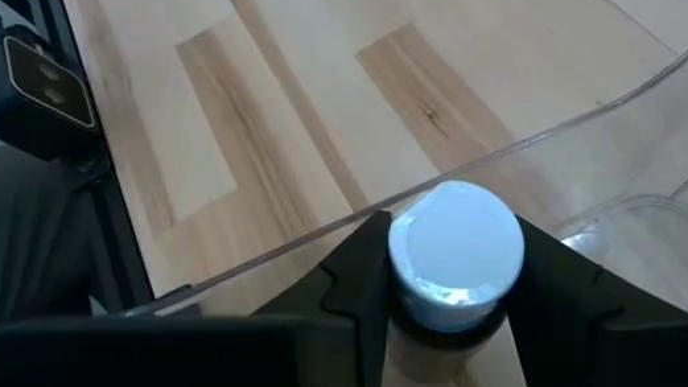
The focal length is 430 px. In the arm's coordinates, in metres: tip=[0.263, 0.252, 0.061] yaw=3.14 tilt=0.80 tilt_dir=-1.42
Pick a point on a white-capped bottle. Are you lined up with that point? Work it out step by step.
White-capped bottle: pixel (454, 247)
Spot straight below the gripper: (447, 230)
Offset right in the image ≈ 0.003 m
Offset up in the image ≈ -0.010 m
Image right, in the arm's axes = (cos(yaw), sin(yaw)) = (cos(3.14), sin(3.14)) = (-1.000, 0.002)
Image up, in the arm's axes = (-sin(yaw), cos(yaw)) = (-0.002, -1.000)
Move = offset right * image right + offset up * image up = 0.003 * (-1.000, 0.002) + (-0.010) * (-0.002, -1.000) = (-0.003, 0.010) m
Goal = tip + move = (0.263, 0.252) + (-0.003, 0.010) = (0.260, 0.262) m
Distance to move = sqrt((-0.003)^2 + 0.010^2) = 0.010 m
Lined up (within 0.02 m)? 0.010 < 0.02, so yes
